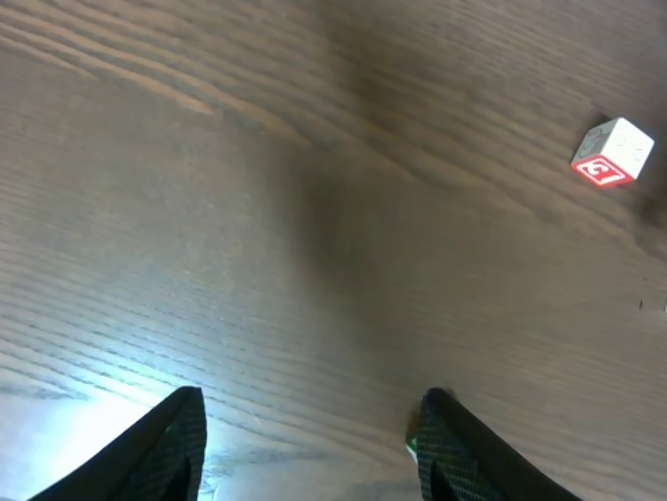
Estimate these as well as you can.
**Question:** In gripper-forward terms, how far away is the block seen at [614, 148] from the tips in meters? Reply in plain English.
**Answer:** Estimated 0.215 m.

**Question:** How far does the block seen at [614, 148] sit to either side of the jaws in meters? Reply in plain English.
**Answer:** For the block seen at [614, 148]: 0.196 m to the right.

